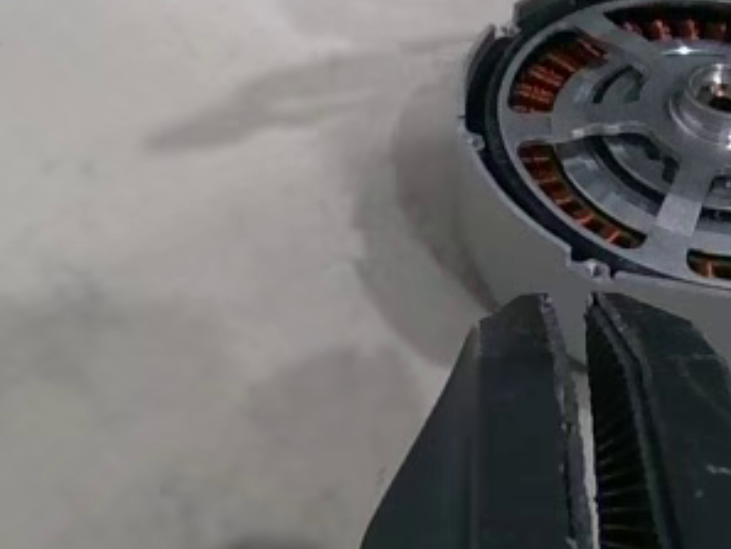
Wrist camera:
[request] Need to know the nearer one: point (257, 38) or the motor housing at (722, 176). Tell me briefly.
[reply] the motor housing at (722, 176)
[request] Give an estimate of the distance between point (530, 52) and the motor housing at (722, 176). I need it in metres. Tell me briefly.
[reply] I get 0.04 metres.
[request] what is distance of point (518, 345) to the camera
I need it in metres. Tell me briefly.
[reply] The depth is 0.08 metres.
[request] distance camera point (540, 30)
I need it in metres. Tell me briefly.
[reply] Somewhere near 0.18 metres.
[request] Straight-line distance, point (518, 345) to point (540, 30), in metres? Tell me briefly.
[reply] Close to 0.12 metres.
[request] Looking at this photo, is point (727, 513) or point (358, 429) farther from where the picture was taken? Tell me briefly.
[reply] The farther one is point (358, 429).
